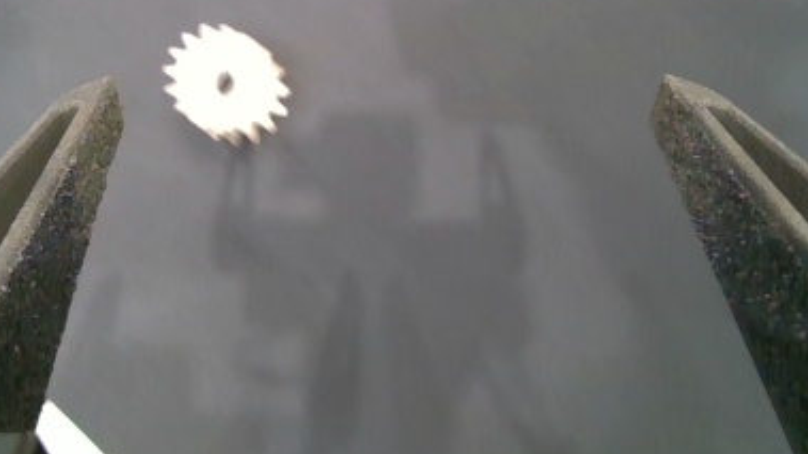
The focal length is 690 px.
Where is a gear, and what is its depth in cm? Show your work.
Location: (224, 88)
Edges: (178, 47), (273, 119)
Size in pixels = sqrt((273 - 178)^2 + (119 - 47)^2) = 119 px
True size ≈ 4.9 cm
Depth = focal length * true size / size in pixels = 690 * 4.9 / 119 = 28.4 cm
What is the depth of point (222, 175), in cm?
30.5
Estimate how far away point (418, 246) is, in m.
0.301
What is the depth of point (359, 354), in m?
0.304
